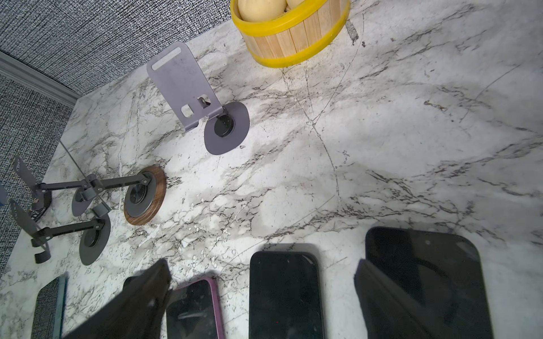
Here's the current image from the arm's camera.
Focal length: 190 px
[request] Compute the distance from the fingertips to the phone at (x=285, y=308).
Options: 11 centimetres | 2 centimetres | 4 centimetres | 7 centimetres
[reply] 11 centimetres
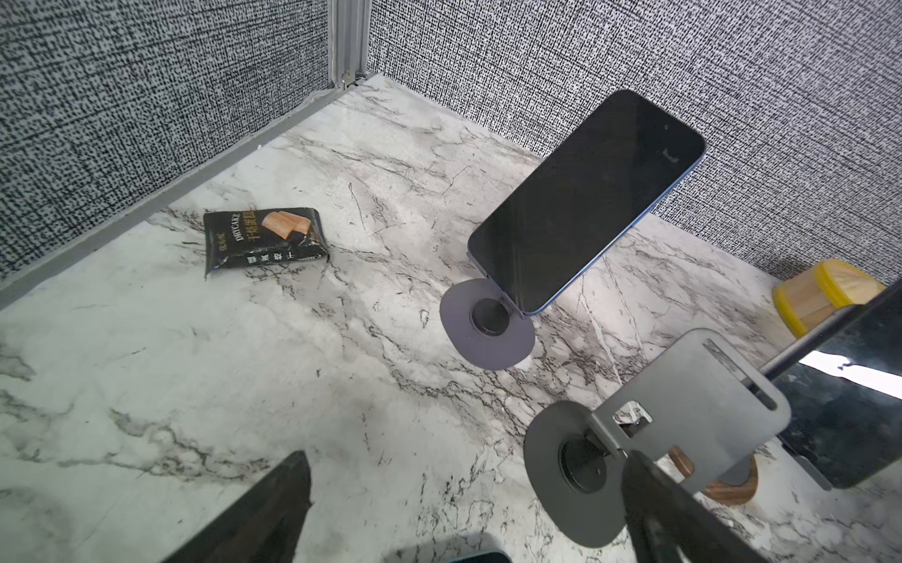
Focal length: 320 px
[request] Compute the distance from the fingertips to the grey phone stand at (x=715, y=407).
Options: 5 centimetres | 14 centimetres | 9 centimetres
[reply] 14 centimetres
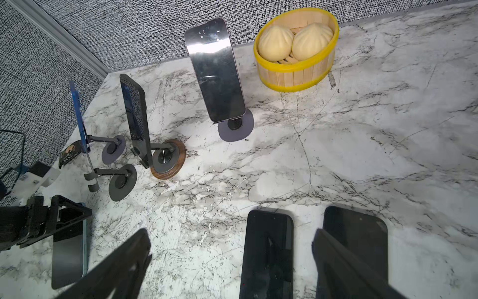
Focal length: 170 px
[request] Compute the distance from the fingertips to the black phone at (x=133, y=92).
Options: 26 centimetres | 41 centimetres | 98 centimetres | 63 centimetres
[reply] 26 centimetres
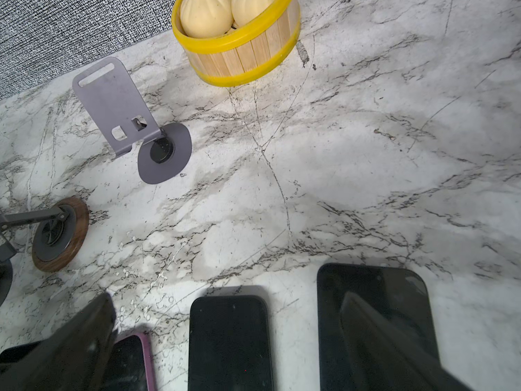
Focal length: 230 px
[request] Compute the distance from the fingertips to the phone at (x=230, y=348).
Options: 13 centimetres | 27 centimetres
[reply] 13 centimetres
